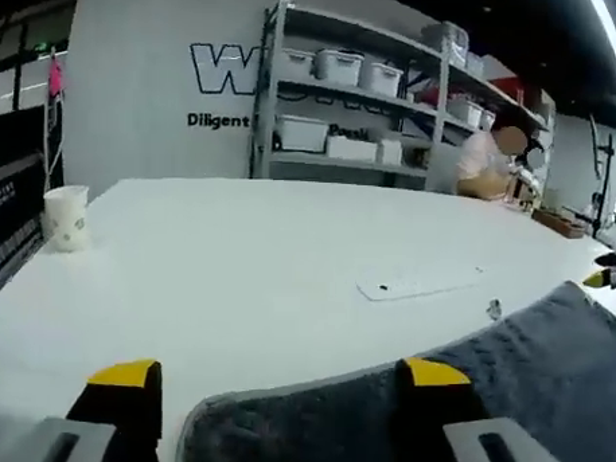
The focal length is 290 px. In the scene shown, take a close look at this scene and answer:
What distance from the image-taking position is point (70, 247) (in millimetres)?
295

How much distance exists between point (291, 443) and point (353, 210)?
54.6 centimetres

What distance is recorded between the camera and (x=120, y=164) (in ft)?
6.443

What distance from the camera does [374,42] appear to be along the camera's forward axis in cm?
208.5

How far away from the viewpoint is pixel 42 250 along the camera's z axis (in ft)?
0.922

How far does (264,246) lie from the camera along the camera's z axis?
1.330 feet

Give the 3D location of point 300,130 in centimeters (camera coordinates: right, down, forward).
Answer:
(-4.6, -77.3, 211.2)

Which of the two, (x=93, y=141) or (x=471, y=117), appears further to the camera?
(x=471, y=117)

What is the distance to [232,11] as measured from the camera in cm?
186.2

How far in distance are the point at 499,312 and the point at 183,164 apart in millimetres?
2422

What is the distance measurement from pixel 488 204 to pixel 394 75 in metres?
1.389

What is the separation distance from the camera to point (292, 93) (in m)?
2.341

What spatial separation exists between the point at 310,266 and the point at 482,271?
0.995 ft

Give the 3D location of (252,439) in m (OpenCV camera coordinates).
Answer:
(-0.030, 0.126, 0.136)

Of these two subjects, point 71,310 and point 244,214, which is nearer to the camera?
point 71,310

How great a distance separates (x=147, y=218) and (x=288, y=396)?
406 mm

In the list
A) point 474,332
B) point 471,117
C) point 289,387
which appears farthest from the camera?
point 471,117

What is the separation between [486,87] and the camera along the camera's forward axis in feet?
7.942

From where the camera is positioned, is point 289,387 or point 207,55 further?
point 207,55

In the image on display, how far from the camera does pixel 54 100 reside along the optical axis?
1.316 m

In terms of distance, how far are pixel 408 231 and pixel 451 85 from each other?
328.5 centimetres

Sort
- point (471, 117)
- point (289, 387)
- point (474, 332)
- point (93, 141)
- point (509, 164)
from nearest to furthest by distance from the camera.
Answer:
point (289, 387)
point (474, 332)
point (509, 164)
point (93, 141)
point (471, 117)

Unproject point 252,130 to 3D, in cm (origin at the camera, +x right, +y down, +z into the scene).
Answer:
(-47.0, -87.6, 234.4)
